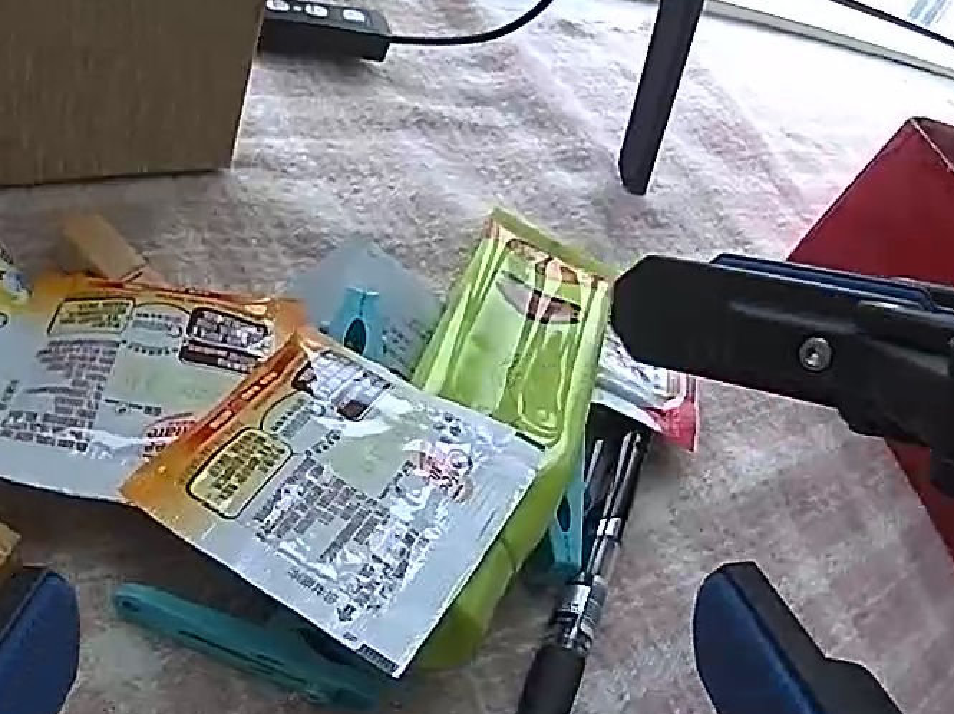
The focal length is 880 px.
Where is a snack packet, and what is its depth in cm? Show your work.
Location: (349, 493)
Edge pixels: (224, 400), (475, 569)
Size in the image = sqrt((475 - 224)**2 + (569 - 400)**2) = 303 px
Real size ~ 5.7 cm
Depth = focal length * real size / size in the image = 880 * 5.7 / 303 = 16.6 cm
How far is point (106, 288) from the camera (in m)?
0.189
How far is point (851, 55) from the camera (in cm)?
61.0
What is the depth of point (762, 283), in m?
0.134
